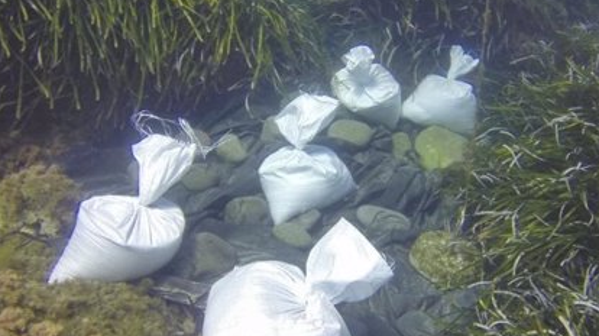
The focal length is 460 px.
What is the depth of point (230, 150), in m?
3.904
